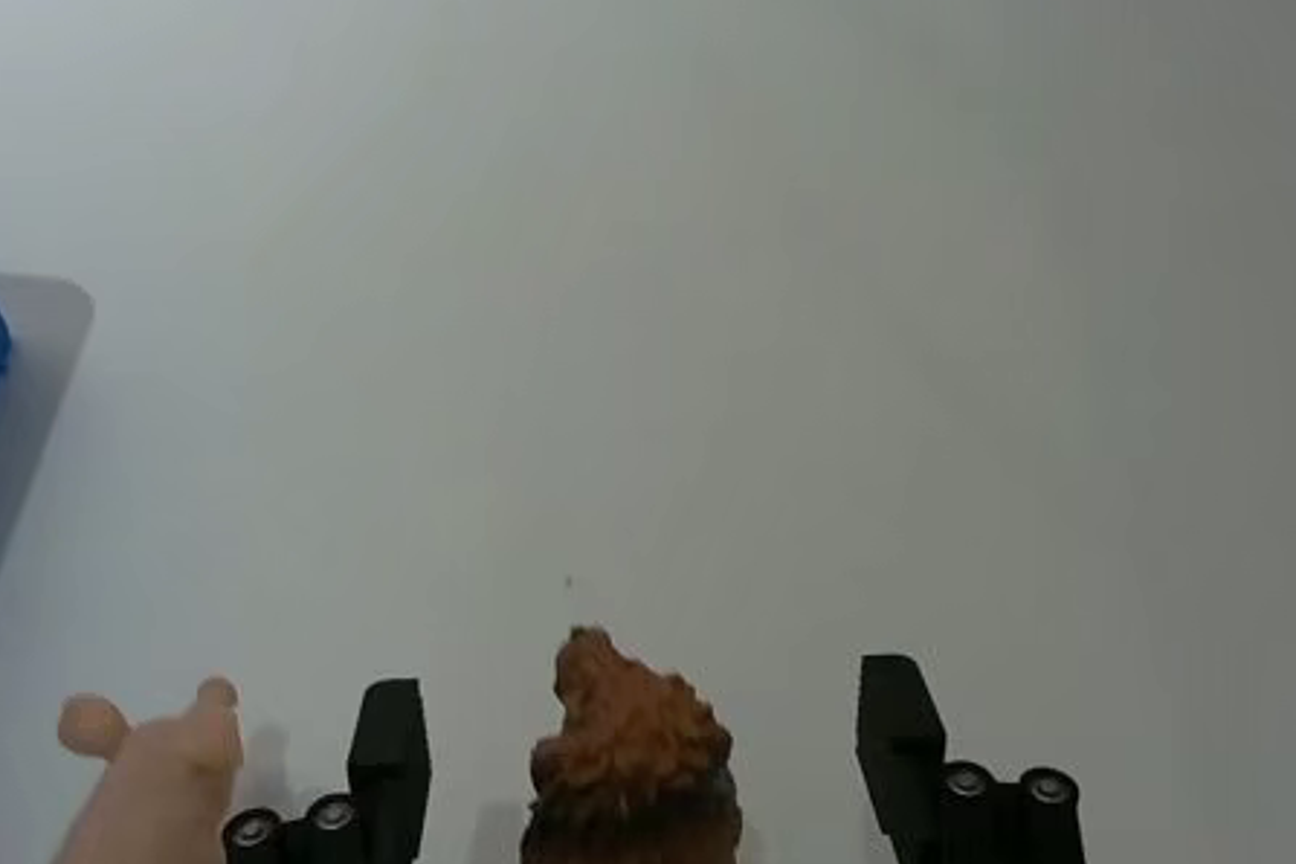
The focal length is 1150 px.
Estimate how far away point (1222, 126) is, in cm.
34.0
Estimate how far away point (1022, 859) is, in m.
0.147
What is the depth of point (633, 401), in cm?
28.2
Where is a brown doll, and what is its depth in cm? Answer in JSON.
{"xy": [636, 824], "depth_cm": 14.9}
